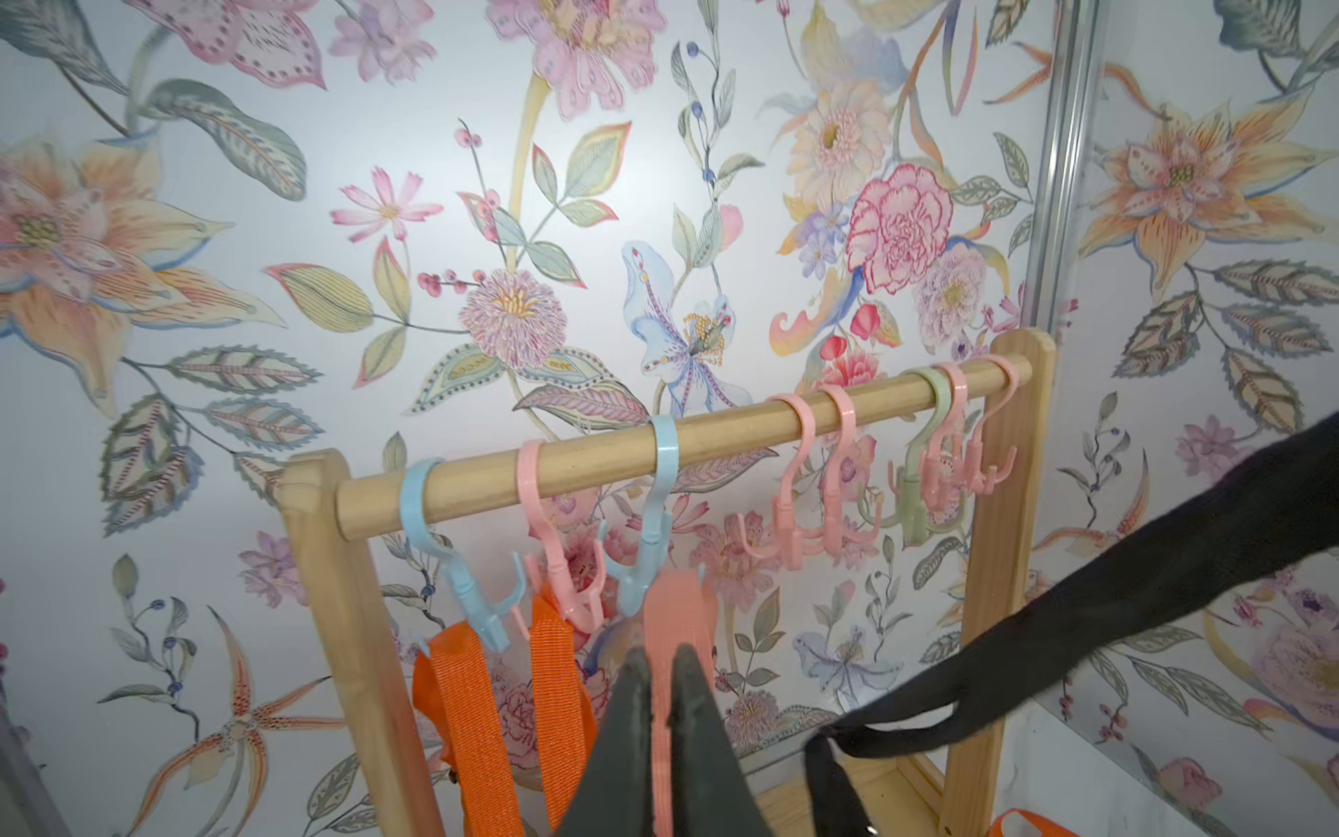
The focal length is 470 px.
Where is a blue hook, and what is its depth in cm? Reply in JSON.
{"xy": [657, 521], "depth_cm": 29.1}
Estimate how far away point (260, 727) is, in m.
0.468
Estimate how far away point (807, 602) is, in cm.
70.9
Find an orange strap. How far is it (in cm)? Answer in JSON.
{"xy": [565, 719], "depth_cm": 25.1}
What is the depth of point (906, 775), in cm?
63.4
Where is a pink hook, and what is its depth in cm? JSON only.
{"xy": [579, 602], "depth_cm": 27.7}
